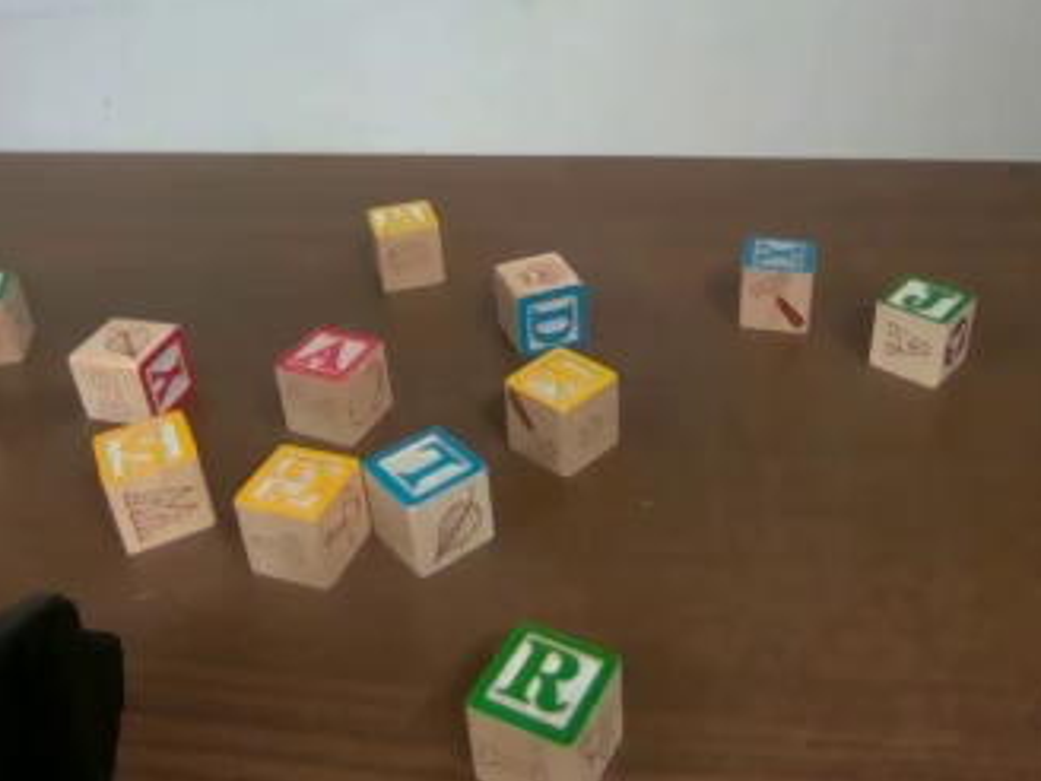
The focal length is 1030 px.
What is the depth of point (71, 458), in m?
0.39
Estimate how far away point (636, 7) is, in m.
0.59
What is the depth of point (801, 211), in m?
0.56
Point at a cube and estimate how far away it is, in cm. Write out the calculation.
Pixel: (544, 712)
Opposite edges: (476, 687), (616, 747)
Apparent size = sqrt((616 - 476)**2 + (747 - 687)**2) = 152 px
Real size ~ 4.0 cm
Depth = focal length * real size / apparent size = 1030 * 4.0 / 152 = 27.1 cm
